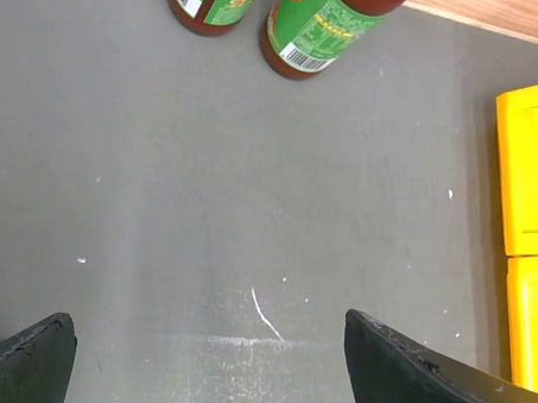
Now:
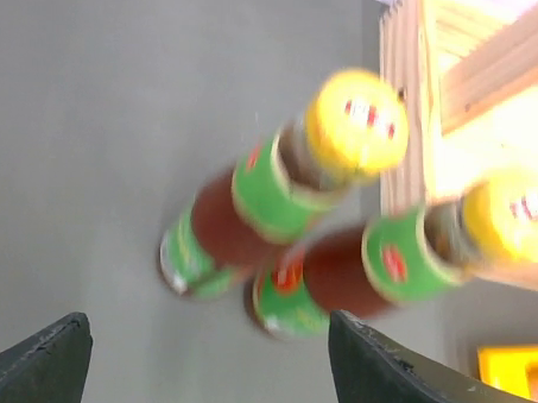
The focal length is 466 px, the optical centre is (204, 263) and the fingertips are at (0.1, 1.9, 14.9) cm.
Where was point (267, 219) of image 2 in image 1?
out of view
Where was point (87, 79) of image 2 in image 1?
out of view
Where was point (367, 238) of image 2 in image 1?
out of view
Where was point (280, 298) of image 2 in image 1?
[298, 7]
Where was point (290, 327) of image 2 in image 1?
[308, 44]
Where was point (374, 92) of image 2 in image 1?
out of view
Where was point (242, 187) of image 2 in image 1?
out of view
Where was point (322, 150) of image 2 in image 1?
out of view
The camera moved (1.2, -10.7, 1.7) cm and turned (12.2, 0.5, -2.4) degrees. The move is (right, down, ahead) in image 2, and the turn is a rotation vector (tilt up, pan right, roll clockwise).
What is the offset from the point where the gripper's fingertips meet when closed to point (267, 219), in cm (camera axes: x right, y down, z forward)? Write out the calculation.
In image 1: out of view, so can't triangulate
Depth by eye ≈ 18.8 cm
Right of the camera = (x - centre x) · depth / focal length = (267 - 204) · 18.8 / 466 = 2.5 cm
Down from the camera = (y - centre y) · depth / focal length = (219 - 263) · 18.8 / 466 = -1.8 cm
Offset = (right, down, depth) - fingertips = (2.5, -1.8, 18.8) - (0.1, 1.9, 14.9) = (2.4, -3.7, 3.9) cm
If I closed now, would that point be between the fingertips? no
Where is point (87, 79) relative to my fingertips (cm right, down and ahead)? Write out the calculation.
In image 1: out of view, so can't triangulate
Depth by eye ≈ 32.7 cm
Right of the camera ≈ -8.3 cm
Down from the camera ≈ -13.1 cm
Offset = (right, down, depth) - fingertips = (-8.3, -13.1, 32.7) - (0.1, 1.9, 14.9) = (-8.4, -15.0, 17.8) cm
If I closed now, would that point be between the fingertips? no
